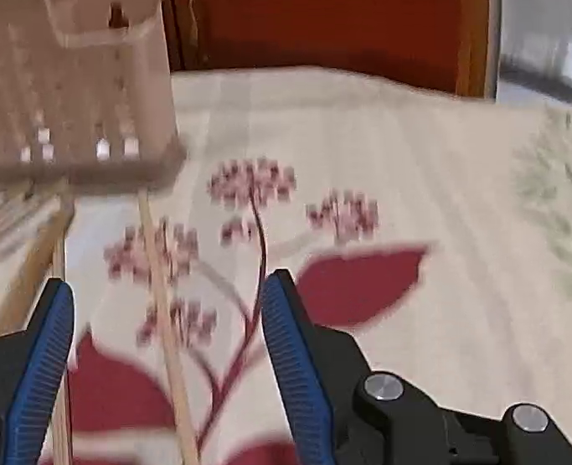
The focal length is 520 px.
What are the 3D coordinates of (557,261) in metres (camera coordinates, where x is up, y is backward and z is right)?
(-0.020, -0.252, 0.149)

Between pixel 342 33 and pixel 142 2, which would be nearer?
pixel 142 2

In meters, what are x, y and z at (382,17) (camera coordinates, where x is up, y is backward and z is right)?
(0.244, -0.558, 0.122)

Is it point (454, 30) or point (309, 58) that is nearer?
point (454, 30)

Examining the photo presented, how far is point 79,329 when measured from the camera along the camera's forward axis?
0.740 feet

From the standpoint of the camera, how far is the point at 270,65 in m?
0.632

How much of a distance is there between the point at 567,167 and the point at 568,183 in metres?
0.022

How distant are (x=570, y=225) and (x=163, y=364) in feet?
0.784

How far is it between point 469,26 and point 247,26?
0.911ft

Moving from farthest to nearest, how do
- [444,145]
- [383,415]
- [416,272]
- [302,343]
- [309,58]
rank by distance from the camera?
1. [309,58]
2. [444,145]
3. [416,272]
4. [302,343]
5. [383,415]

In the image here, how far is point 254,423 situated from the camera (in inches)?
7.37

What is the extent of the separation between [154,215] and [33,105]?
0.104m

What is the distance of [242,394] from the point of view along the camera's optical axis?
0.199 meters

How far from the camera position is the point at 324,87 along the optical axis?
490mm

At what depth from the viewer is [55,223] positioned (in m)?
0.292

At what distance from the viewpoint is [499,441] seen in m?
0.080

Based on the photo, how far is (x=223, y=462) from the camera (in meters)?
0.173

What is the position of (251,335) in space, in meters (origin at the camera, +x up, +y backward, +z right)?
(-0.046, -0.225, -0.014)

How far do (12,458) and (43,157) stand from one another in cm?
28.1

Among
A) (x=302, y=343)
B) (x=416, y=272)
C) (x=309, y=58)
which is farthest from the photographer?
(x=309, y=58)

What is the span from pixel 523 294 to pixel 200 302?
160mm

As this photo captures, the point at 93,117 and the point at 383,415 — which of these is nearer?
the point at 383,415

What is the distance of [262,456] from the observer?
0.175 metres
